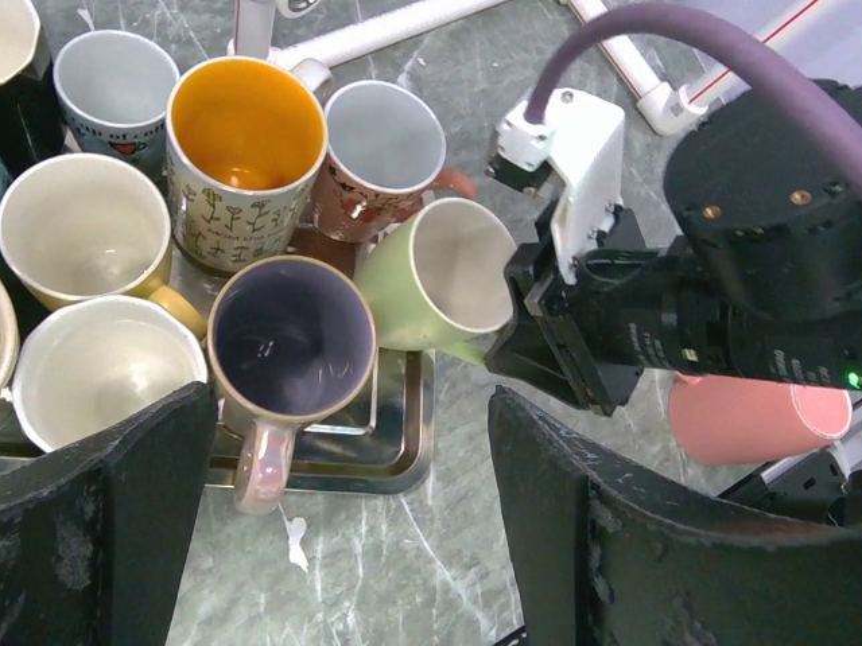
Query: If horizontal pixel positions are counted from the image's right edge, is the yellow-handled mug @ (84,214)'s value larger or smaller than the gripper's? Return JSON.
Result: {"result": "larger"}
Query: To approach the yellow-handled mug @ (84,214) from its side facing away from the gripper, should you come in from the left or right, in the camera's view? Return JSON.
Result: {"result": "left"}
